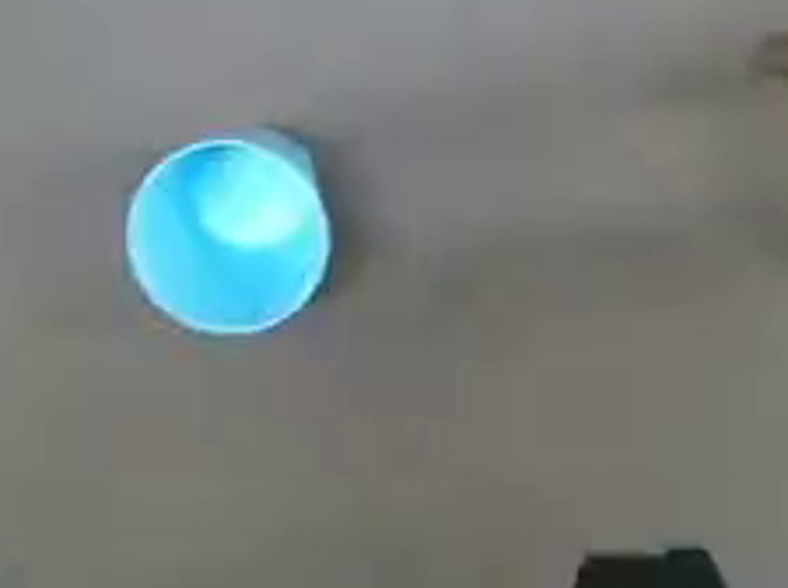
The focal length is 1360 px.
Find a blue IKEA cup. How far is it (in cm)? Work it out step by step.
Position in the image: (232, 215)
Edge pixels: (132, 262), (325, 210)
Size in the image = √((325 − 132)² + (262 − 210)²) = 200 px
Physical size ≈ 8.6 cm
Depth = focal length × physical size / size in the image = 1360 × 8.6 / 200 = 58.5 cm
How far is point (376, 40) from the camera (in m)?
0.580
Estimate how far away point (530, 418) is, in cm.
61.4
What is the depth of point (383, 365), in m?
0.610
